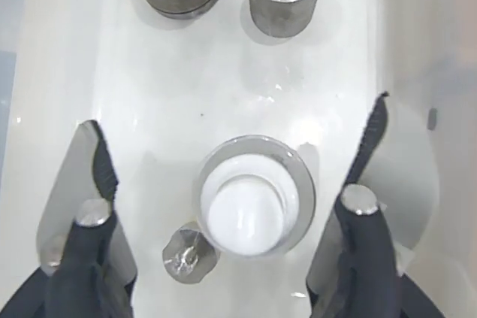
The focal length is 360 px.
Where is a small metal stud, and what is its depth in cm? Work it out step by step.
Location: (182, 255)
Edges: (172, 234), (203, 278)
Size in pixels = sqrt((203 - 172)^2 + (278 - 234)^2) = 54 px
Physical size ≈ 2.4 cm
Distance from the camera = focal length * physical size / size in pixels = 360 * 2.4 / 54 = 16.0 cm
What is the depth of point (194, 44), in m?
0.22
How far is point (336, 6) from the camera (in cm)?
21.2
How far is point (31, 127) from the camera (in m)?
0.22
